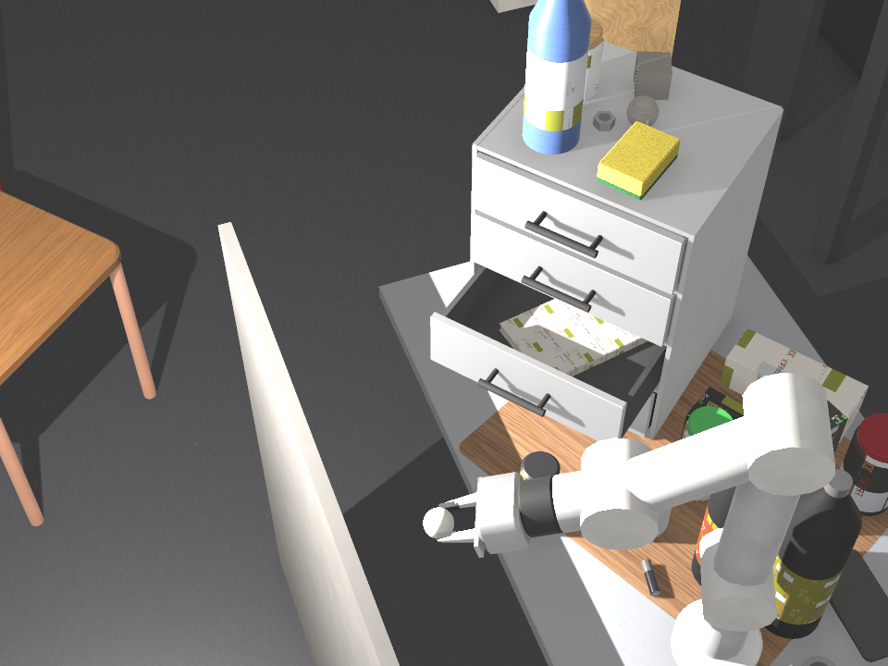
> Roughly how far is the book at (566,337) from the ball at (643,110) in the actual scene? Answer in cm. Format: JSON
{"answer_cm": 36}
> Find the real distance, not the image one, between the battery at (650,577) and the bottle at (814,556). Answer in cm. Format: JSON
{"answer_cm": 27}
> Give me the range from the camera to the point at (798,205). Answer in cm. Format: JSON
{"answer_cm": 336}
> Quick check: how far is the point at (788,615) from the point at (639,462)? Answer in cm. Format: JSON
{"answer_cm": 40}
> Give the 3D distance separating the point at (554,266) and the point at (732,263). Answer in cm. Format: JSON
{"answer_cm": 30}
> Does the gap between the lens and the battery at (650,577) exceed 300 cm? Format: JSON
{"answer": false}
